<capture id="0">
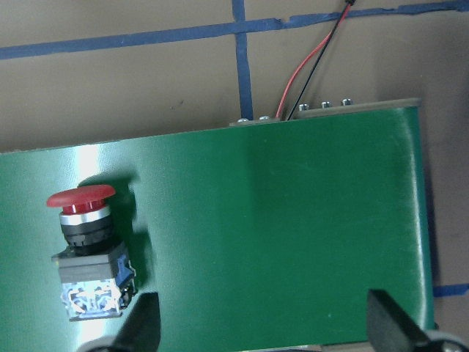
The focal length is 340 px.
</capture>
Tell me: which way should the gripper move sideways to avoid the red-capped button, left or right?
Right
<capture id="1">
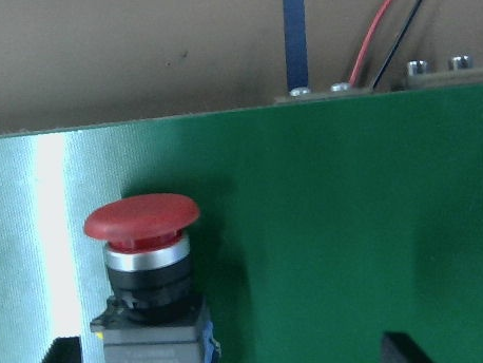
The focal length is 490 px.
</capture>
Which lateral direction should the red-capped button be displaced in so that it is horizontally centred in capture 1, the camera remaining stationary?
Right
